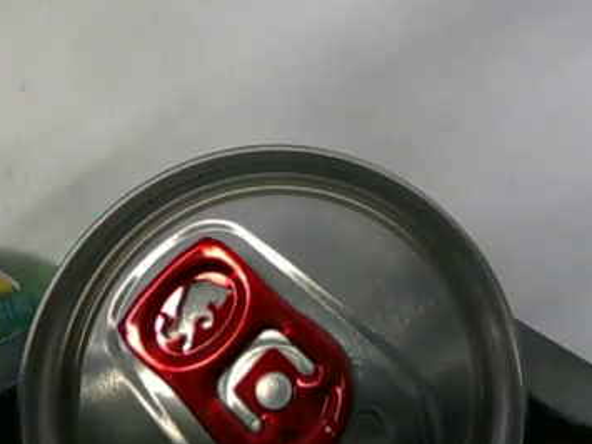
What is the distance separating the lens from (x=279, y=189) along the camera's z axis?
0.079 m

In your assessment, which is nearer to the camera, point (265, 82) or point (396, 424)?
point (396, 424)

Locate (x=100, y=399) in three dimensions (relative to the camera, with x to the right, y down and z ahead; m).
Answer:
(-0.022, 0.020, 0.075)

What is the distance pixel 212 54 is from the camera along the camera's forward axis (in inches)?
12.71

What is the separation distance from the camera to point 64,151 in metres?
0.312

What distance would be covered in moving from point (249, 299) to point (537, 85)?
0.961 ft

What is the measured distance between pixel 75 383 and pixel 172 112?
0.254 meters

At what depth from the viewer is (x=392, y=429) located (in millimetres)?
72

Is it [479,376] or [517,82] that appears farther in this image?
[517,82]

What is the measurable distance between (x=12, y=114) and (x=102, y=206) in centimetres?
6.4

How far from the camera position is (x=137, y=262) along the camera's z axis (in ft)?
0.256

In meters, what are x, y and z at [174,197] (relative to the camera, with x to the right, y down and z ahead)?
(-0.014, -0.003, 0.078)

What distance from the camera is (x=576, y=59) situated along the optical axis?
327 mm

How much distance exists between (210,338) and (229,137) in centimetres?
24.9

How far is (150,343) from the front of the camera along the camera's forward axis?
2.94 inches

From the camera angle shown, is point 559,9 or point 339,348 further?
point 559,9

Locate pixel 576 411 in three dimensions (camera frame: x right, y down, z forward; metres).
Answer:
(0.028, 0.019, 0.064)

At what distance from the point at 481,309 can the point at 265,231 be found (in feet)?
0.087

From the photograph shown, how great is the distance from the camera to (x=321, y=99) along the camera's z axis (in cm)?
32.0

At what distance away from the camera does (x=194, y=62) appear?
32.2 cm
